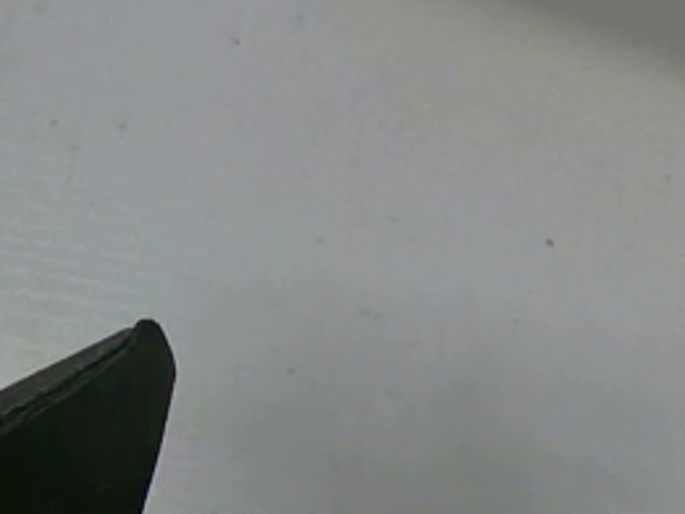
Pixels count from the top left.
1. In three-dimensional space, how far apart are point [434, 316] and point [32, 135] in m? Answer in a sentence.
It's about 0.148 m.
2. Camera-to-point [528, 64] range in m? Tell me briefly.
0.412 m, roughly.
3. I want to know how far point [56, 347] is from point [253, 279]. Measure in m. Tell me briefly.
Approximately 0.065 m.
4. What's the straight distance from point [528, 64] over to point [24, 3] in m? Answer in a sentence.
I'd say 0.189 m.
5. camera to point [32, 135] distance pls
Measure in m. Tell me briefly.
Estimated at 0.359 m.
